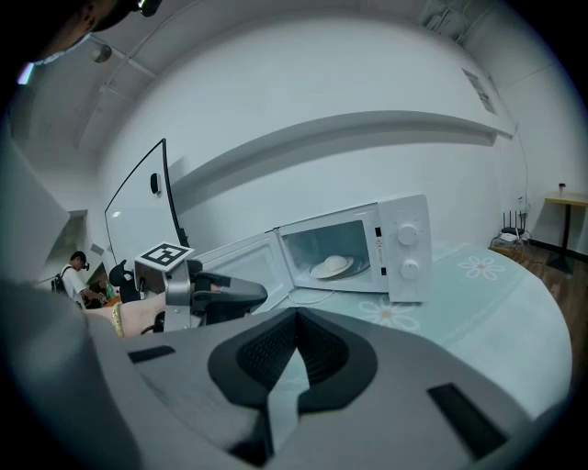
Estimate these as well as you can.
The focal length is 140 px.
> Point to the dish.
332,267
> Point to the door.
242,265
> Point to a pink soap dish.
No pink soap dish in view, so I can't say.
